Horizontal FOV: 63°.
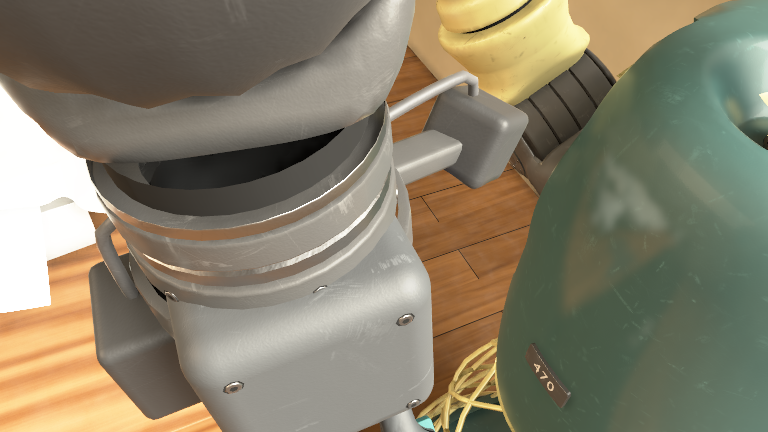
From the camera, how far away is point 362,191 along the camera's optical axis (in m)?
0.121

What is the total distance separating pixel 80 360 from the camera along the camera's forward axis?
773mm

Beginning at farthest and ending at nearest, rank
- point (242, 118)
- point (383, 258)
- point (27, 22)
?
1. point (383, 258)
2. point (242, 118)
3. point (27, 22)

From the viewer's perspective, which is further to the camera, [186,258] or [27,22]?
[186,258]

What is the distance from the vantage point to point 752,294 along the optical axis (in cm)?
40.4

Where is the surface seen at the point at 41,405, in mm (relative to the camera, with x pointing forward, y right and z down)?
(731, -403, 223)

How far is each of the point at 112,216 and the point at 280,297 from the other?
0.118 ft

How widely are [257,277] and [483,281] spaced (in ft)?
5.687

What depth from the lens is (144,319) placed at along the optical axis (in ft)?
0.491

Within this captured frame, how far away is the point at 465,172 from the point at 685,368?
36.4cm

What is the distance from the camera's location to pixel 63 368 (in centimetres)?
76.4

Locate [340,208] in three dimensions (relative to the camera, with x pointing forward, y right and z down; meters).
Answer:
(0.118, -0.008, -0.001)

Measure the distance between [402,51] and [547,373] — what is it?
531mm

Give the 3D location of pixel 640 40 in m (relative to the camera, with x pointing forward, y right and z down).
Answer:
(1.514, 0.625, -0.428)

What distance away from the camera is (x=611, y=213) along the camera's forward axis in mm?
474

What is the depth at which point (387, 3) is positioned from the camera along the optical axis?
10.5cm

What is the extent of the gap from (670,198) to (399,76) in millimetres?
2113

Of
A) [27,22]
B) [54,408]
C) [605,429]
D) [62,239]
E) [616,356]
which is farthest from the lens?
[62,239]

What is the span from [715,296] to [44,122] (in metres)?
0.426

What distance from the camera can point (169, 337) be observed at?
0.483 feet

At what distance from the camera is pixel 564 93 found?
62.1cm

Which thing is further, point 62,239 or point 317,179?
point 62,239
